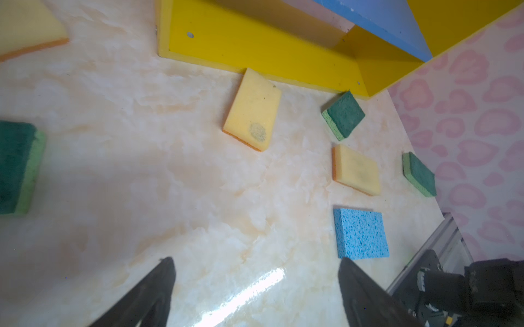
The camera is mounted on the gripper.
Check whether the width of the pale yellow sponge @ (250, 121) is under 4 centimeters. Return a boolean. Answer: false
From the camera, how far is the blue sponge @ (359, 226), in cm? Digits only. Answer: 32.4
Looking at this photo, what's the depth of the dark green sponge @ (342, 116), in cm? Digits only. Answer: 39.0
What depth would a depth sensor at the camera report for the pale yellow sponge @ (250, 121), in cm? Digits only. Answer: 26.6
